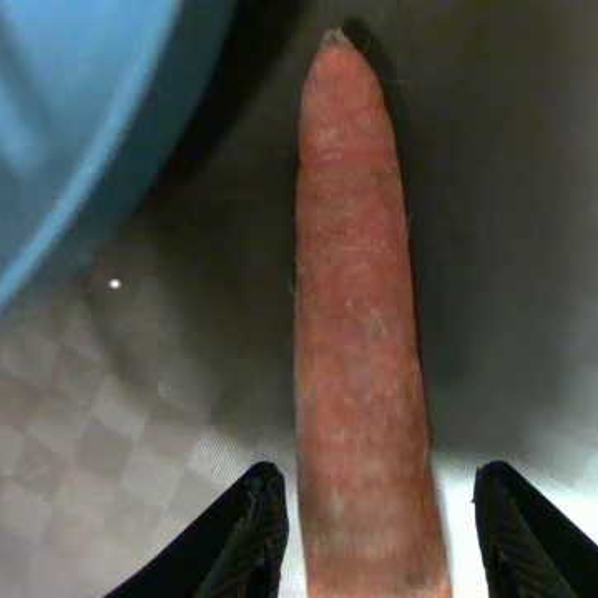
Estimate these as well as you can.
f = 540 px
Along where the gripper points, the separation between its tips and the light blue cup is 5 cm.
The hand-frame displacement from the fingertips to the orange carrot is 0 cm to the left, 3 cm up and 1 cm forward.
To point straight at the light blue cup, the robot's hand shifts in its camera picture up.
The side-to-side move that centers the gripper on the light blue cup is 7 cm to the left.
